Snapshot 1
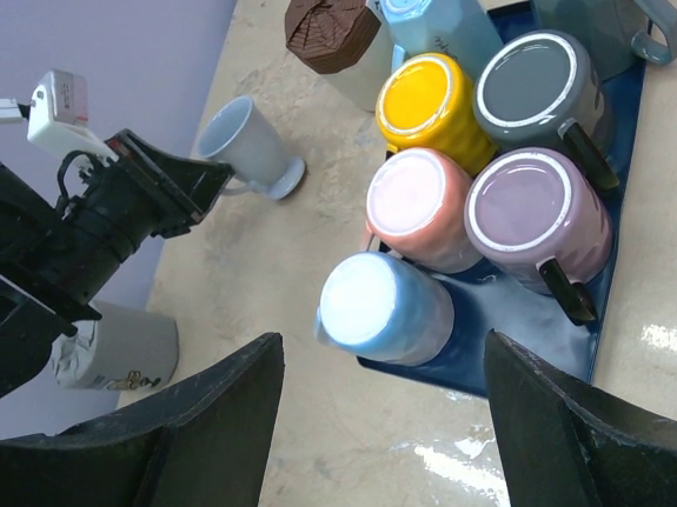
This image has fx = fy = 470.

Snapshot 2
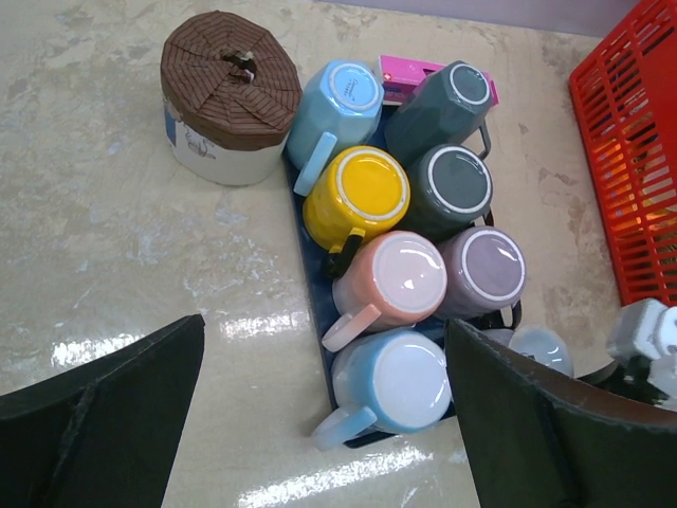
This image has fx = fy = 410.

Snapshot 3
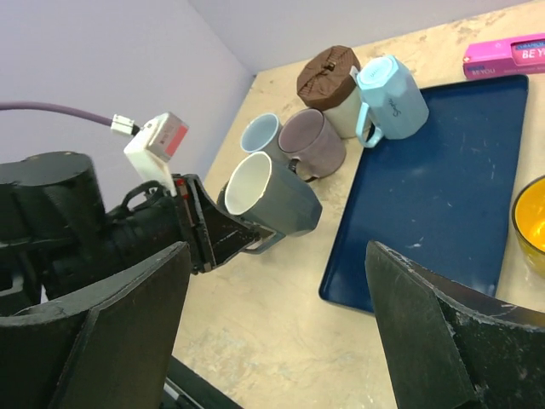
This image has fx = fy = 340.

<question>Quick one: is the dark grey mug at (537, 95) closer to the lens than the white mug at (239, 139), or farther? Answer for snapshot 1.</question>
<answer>closer</answer>
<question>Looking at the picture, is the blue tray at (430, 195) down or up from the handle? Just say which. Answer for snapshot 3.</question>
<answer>down</answer>
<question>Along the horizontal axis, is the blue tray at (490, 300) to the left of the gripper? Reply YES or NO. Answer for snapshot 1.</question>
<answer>NO</answer>
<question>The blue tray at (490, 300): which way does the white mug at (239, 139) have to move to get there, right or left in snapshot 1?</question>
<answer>right</answer>
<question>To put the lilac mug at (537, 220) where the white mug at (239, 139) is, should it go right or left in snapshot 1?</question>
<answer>left</answer>
